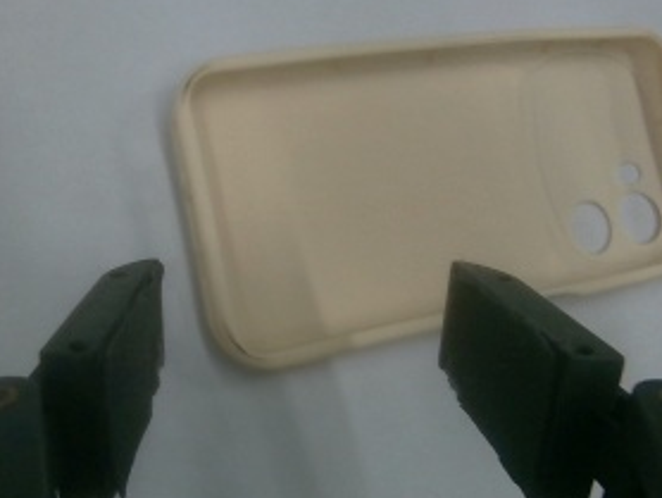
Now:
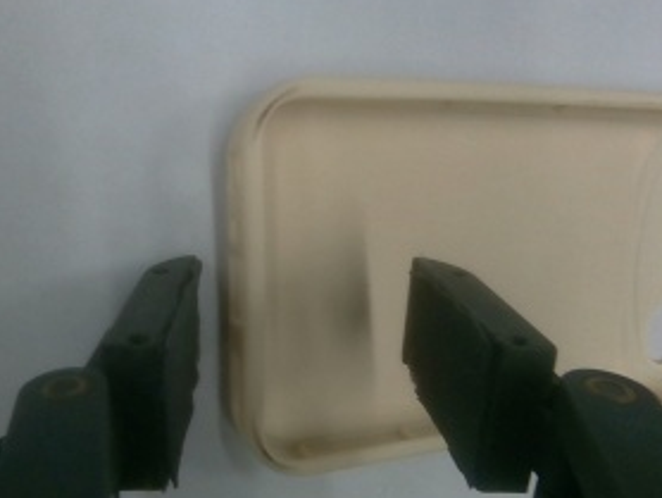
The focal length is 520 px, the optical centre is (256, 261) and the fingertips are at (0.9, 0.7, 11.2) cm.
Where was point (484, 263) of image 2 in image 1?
[403, 195]
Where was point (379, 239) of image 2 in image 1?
[308, 184]
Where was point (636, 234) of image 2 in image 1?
[533, 149]
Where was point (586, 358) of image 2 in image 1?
[522, 261]
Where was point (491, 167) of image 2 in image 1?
[386, 113]
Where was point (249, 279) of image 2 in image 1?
[205, 221]
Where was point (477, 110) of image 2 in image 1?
[361, 69]
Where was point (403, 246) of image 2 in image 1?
[330, 191]
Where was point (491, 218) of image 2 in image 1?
[398, 154]
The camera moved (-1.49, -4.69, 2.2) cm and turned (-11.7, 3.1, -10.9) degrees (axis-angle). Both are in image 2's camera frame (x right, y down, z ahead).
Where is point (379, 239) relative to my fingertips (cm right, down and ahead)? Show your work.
Match in image 1: (308, 184)
Lens distortion: small
Corrected for the turn = (308, 184) rotated by (11.7, -3.1, 10.9) degrees = (306, 81)
Parallax in y = 81 - 239 = -158 px
Pixels from centre = 81 - 261 = -180 px
Depth = (focal length * move down - pixels from centre * move ahead) / parallax = (520 * (-4.69) - (-180) * 2.2) / (-158) = (-2438.8 - (-396)) / (-158) = -2042.8 / (-158) = 12.9 cm
Right of the camera = (x - centre x) * depth / focal length = (379 - 256) * 12.9 / 520 = 3.1 cm
Down from the camera = (y - centre y) * depth / focal length = (239 - 261) * 12.9 / 520 = -0.5 cm
From the fingertips = (right, down, depth) - fingertips = (3.1, -0.5, 12.9) - (0.9, 0.7, 11.2) = (2.2, -1.2, 1.7) cm
Would the fingertips close on that exact spot? no
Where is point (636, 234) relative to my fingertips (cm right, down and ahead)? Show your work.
Match in image 1: (533, 149)
Lens distortion: small
Corrected for the turn = (533, 149) rotated by (11.7, -3.1, 10.9) degrees = (539, 92)
Parallax in y = 92 - 234 = -142 px
Pixels from centre = 92 - 261 = -169 px
Depth = (focal length * move down - pixels from centre * move ahead) / parallax = (520 * (-4.69) - (-169) * 2.2) / (-142) = (-2438.8 - (-371.8)) / (-142) = -2067 / (-142) = 14.6 cm
Right of the camera = (x - centre x) * depth / focal length = (636 - 256) * 14.6 / 520 = 10.7 cm
Down from the camera = (y - centre y) * depth / focal length = (234 - 261) * 14.6 / 520 = -0.8 cm
From the fingertips = (right, down, depth) - fingertips = (10.7, -0.8, 14.6) - (0.9, 0.7, 11.2) = (9.8, -1.5, 3.4) cm
Would the fingertips close on that exact spot? no
